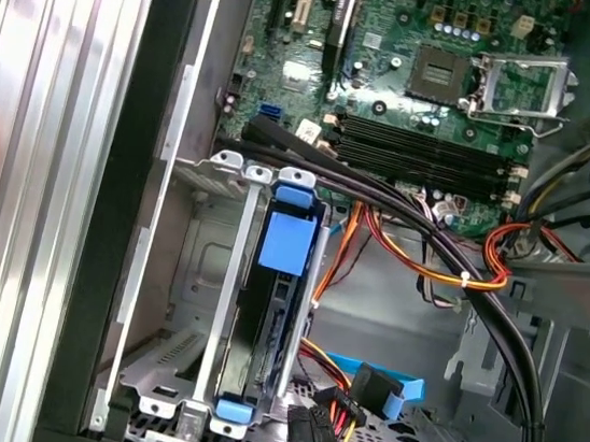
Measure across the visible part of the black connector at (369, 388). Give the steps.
Actual size ≈ 1.4 cm
Edge pixels: (353, 380), (389, 398)
Size in pixels = √((389 - 353)² + (398 - 380)²) = 40 px
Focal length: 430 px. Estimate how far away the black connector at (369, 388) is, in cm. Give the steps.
Distance = focal length · actual size / size in pixels = 430 · 1.4 / 40 = 15.1 cm
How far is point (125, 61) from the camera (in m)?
0.36
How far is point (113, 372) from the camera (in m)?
0.19
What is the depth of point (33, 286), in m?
0.36
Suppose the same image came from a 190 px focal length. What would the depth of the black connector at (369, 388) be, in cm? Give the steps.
Distance = focal length · actual size / size in pixels = 190 · 1.4 / 40 = 6.7 cm
